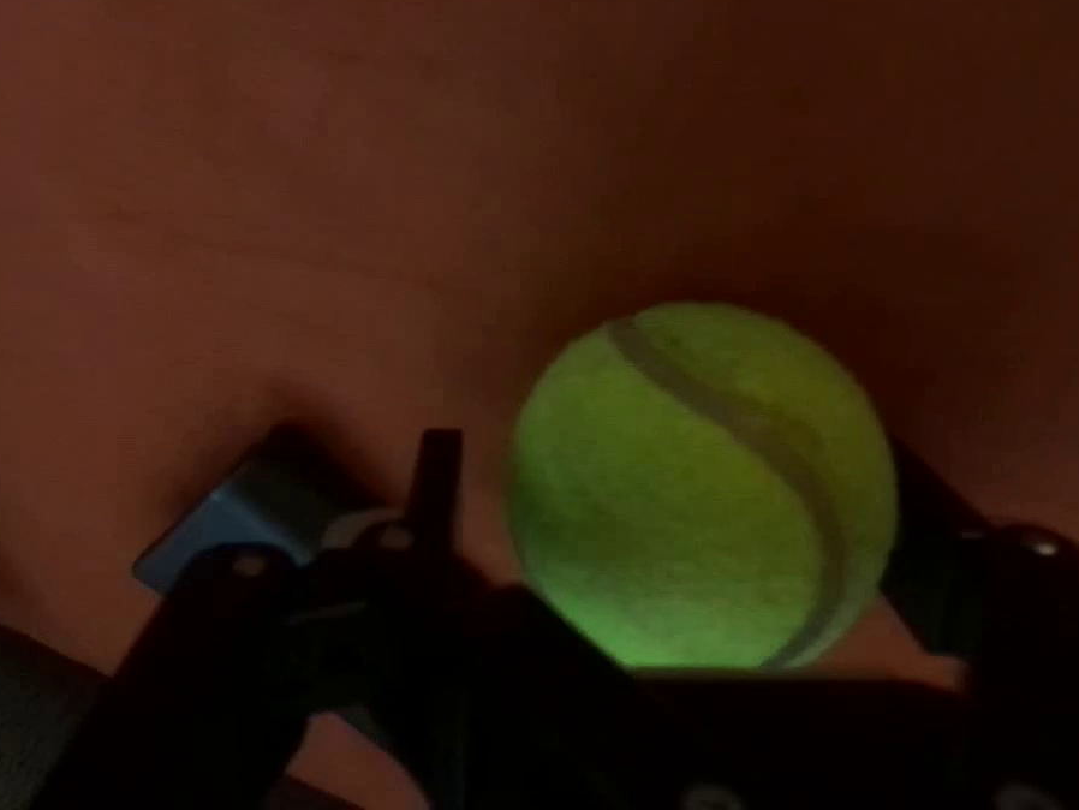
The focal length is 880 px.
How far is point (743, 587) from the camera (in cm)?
12.2
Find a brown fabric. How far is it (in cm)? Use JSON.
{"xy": [292, 171], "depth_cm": 15.7}
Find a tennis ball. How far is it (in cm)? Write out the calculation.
Location: (703, 501)
Endpoints: (511, 486), (894, 486)
Size in the image = 894 - 511 = 383 px
Physical size ≈ 5.6 cm
Depth = focal length * physical size / size in the image = 880 * 5.6 / 383 = 12.9 cm
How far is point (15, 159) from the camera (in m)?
0.17
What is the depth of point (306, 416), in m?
0.18
